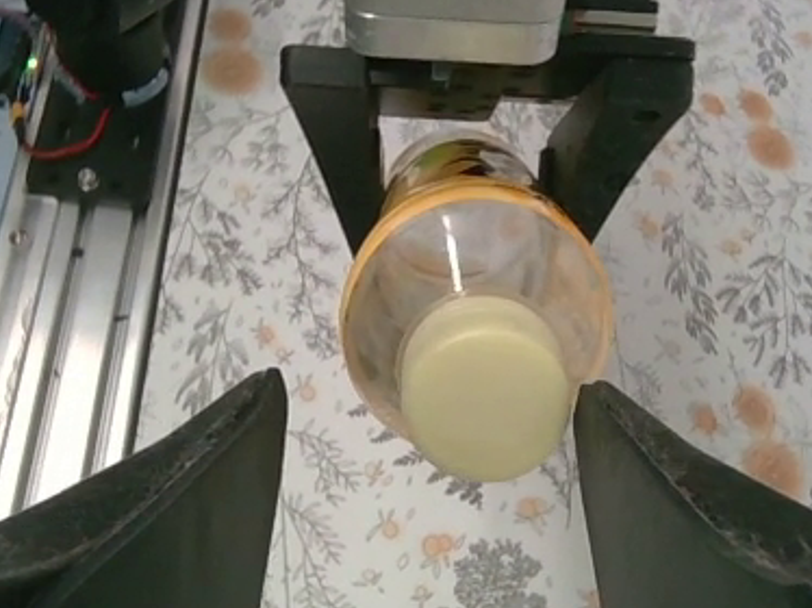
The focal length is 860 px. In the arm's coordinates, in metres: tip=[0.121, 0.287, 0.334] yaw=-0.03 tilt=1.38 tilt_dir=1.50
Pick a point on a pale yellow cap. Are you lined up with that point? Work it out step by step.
Pale yellow cap: pixel (485, 391)
Going straight down, the gripper lands at: (428, 397)
Gap right in the image ≈ 0.008 m
Gap up in the image ≈ -0.001 m
Image right, in the arm's axes = (cos(yaw), sin(yaw)) = (cos(-0.03), sin(-0.03)) = (1.000, -0.030)
Image up, in the arm's axes = (-sin(yaw), cos(yaw)) = (0.030, 1.000)
Move = gap right · image right + gap up · image up = 0.008 · (1.000, -0.030) + (-0.001) · (0.030, 1.000) = (0.008, -0.001) m
Target = tip + move = (0.121, 0.287) + (0.008, -0.001) = (0.129, 0.286) m
Length of the move = √(0.008² + (-0.001)²) = 0.008 m
Lined up (within 0.02 m)? 0.008 < 0.02, so yes
